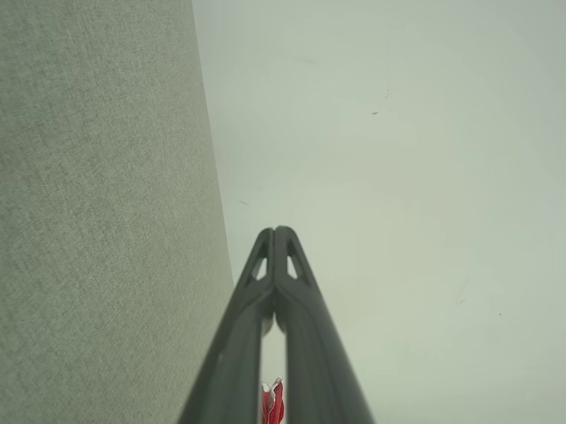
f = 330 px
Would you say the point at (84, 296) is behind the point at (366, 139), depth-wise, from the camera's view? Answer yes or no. no
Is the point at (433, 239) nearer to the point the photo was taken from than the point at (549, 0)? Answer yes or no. no
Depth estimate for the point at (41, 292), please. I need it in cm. about 15.3cm
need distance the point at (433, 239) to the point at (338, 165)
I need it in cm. about 21.4cm
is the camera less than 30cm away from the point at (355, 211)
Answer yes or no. no
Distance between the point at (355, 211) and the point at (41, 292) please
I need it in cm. about 47.1cm
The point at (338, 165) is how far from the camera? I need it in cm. about 52.4cm
